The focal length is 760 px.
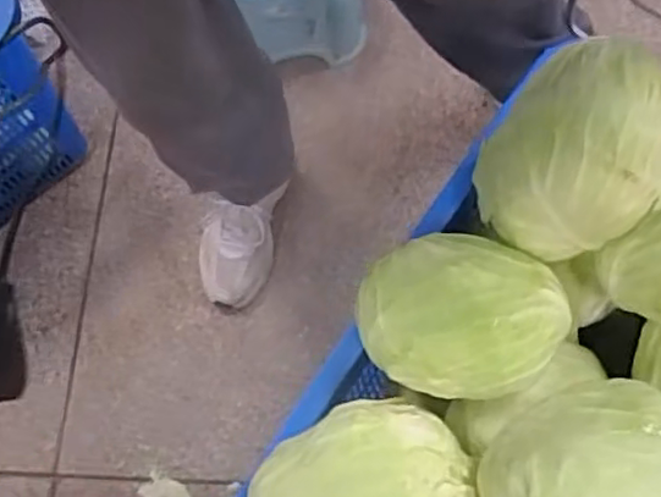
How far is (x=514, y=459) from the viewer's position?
0.546 meters

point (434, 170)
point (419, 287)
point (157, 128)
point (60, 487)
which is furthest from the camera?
point (434, 170)

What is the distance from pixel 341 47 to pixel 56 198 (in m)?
0.506

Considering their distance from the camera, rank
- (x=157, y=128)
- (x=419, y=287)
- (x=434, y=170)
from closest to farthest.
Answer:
(x=419, y=287) → (x=157, y=128) → (x=434, y=170)

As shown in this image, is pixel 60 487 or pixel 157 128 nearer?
pixel 157 128

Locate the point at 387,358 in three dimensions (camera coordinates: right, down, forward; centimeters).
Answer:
(4.7, 9.0, 62.2)

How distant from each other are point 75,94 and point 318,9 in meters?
0.397

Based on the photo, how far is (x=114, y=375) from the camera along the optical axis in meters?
1.069

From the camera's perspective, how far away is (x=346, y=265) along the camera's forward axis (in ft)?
3.697

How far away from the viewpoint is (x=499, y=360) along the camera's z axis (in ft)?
1.912

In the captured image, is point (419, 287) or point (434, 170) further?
point (434, 170)

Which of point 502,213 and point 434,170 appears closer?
point 502,213

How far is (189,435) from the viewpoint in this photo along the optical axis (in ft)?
3.461

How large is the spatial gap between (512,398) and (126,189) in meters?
0.739

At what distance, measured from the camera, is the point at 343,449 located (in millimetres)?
597

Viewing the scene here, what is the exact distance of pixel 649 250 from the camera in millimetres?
628

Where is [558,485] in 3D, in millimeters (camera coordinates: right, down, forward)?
(155, 161, 516)

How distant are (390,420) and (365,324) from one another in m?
0.082

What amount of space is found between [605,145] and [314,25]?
660 millimetres

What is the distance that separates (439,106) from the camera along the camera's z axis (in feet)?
3.927

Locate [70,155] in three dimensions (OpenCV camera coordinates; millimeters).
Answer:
(-390, -139, 1154)

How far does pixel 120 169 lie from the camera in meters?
1.182

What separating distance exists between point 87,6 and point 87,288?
0.578 metres
